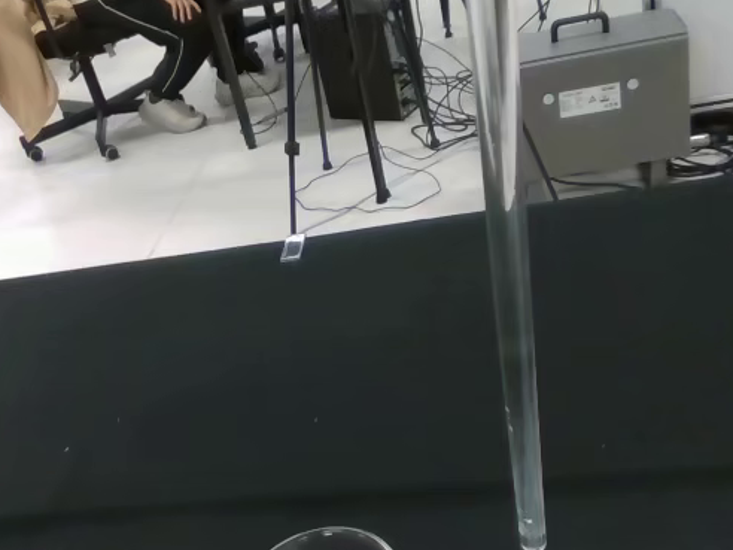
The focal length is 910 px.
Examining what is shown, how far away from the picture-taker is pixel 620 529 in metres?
0.472

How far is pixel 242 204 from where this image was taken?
276.2 centimetres

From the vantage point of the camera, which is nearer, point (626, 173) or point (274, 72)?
point (626, 173)

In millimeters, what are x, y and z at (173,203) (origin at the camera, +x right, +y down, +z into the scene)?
(-610, -227, 2867)

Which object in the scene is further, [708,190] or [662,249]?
[708,190]

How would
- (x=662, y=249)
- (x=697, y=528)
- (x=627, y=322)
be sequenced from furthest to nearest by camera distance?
1. (x=662, y=249)
2. (x=627, y=322)
3. (x=697, y=528)

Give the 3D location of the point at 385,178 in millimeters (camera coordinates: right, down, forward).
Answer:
(56, -291, 2734)

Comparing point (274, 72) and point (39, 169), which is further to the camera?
point (274, 72)

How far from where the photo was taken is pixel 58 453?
62.2 cm

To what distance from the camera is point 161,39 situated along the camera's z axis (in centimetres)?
331.8

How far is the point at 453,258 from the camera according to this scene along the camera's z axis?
2.444 feet

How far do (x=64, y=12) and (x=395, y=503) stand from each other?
10.380ft

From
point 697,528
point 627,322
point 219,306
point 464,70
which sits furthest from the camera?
point 464,70

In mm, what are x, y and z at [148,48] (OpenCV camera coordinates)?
(-1019, -1059, 4264)

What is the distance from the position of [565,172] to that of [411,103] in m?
0.965

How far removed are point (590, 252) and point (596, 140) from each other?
1622 millimetres

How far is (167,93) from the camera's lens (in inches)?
135.05

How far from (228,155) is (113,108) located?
65.9 cm

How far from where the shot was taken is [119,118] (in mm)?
3729

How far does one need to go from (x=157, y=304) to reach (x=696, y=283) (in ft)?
1.415

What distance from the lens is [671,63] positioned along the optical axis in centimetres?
216.6

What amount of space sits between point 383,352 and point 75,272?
14.52 inches

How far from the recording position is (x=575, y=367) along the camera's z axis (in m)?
0.594
